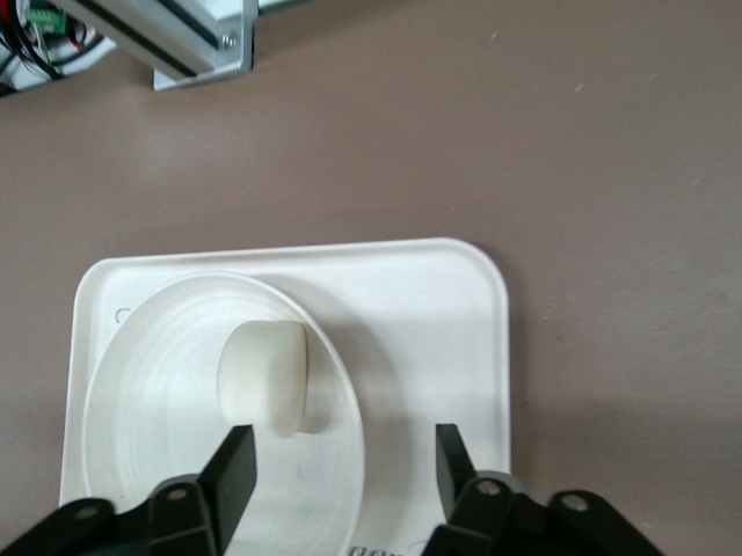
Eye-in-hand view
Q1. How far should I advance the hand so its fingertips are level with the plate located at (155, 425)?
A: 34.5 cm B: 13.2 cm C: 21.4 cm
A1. B

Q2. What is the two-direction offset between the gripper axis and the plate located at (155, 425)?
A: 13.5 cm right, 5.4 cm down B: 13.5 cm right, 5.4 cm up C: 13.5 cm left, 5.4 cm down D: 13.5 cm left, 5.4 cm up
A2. C

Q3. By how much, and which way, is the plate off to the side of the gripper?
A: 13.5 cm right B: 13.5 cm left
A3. B

